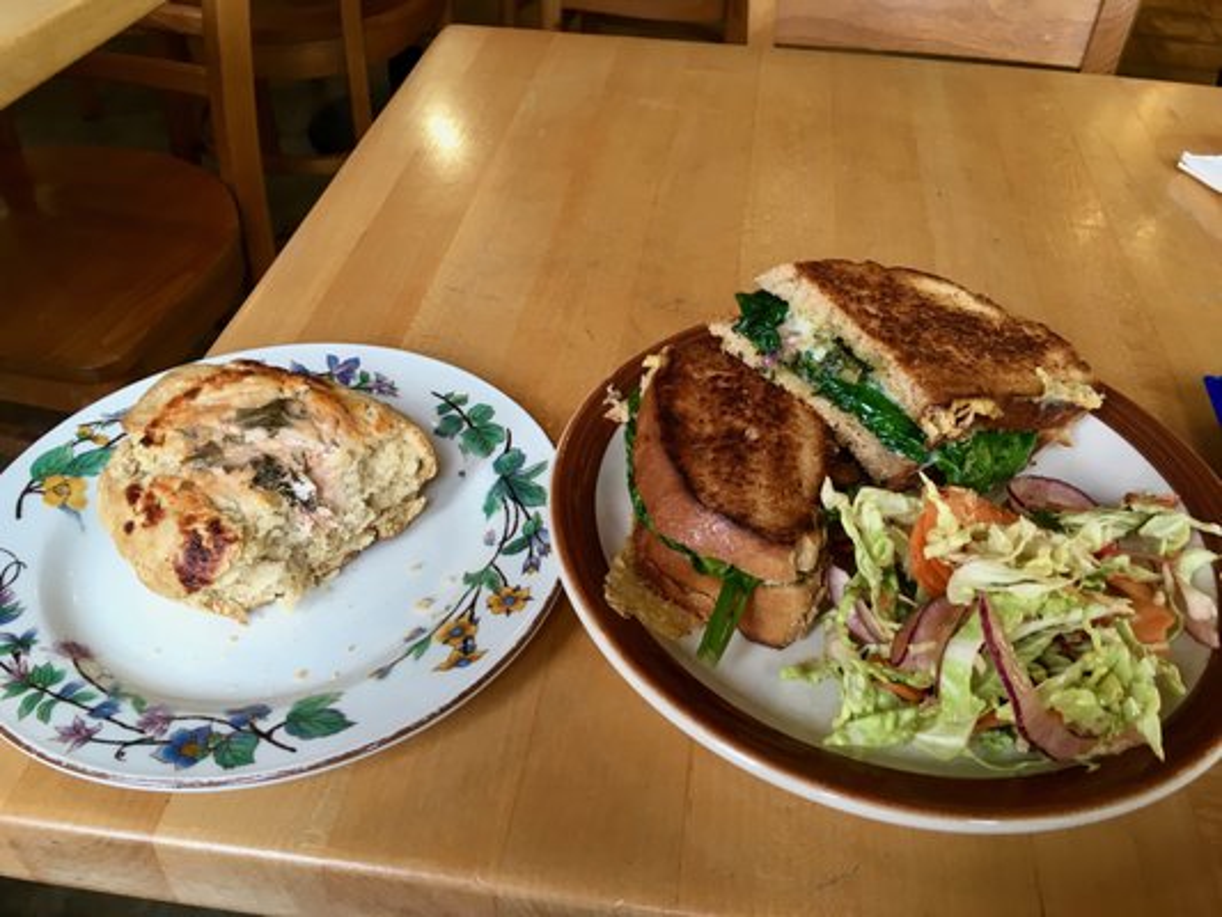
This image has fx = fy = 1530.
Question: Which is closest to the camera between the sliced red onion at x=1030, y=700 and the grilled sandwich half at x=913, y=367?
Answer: sliced red onion

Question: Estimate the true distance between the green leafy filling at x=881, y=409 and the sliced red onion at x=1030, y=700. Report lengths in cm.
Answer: 14.4

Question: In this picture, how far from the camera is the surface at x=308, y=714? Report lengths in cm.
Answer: 45.5

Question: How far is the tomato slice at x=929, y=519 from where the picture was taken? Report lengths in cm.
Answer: 45.9

